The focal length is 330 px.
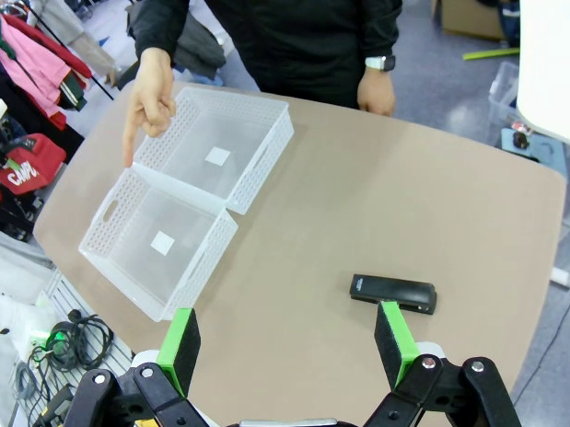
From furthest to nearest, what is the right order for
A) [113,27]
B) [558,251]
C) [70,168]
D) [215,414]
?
[113,27]
[558,251]
[70,168]
[215,414]

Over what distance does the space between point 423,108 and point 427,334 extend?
1.546 m

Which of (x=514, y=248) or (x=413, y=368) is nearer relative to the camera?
(x=413, y=368)

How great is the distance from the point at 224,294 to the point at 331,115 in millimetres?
384

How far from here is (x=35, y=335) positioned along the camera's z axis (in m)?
0.716

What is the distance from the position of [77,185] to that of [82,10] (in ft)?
17.974

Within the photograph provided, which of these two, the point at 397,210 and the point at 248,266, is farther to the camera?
the point at 248,266

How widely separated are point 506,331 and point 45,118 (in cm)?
221.5

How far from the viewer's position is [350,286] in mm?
440

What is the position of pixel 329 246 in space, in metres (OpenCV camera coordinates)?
(0.068, 0.050, 0.511)

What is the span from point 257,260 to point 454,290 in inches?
12.16

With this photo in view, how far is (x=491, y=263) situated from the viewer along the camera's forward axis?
414 millimetres

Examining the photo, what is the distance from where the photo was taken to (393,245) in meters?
0.477

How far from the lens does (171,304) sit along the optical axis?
1.566 ft

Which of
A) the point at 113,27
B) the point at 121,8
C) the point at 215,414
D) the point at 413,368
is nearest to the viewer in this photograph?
the point at 413,368

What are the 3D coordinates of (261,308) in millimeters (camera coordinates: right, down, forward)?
(-36, 147, 503)

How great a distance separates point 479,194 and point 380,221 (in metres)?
0.166

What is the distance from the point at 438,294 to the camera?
42.5cm

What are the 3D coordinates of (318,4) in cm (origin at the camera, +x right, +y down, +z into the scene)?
(6.1, -37.9, 52.3)

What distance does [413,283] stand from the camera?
391mm

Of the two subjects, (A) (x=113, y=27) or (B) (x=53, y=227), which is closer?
(B) (x=53, y=227)

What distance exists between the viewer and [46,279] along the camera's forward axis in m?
1.716

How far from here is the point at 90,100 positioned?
2.889 m
